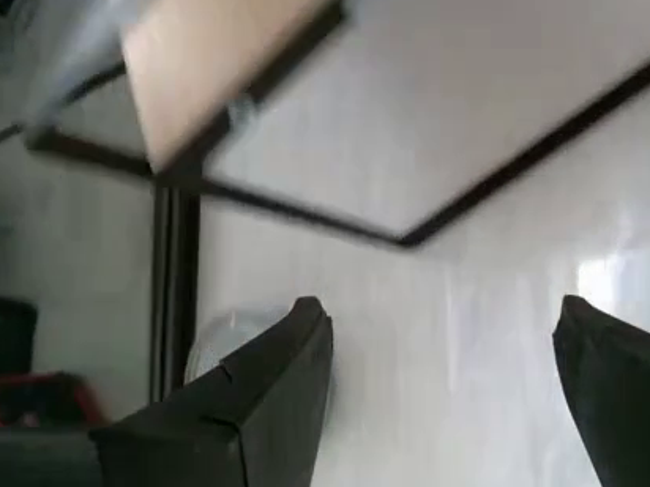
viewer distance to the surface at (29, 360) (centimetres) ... 218.8
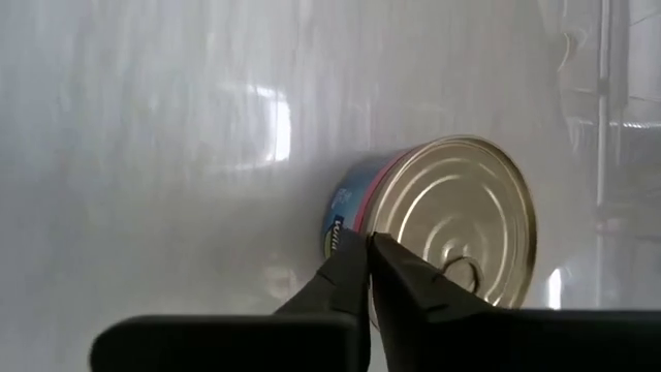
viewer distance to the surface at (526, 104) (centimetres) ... 17.8
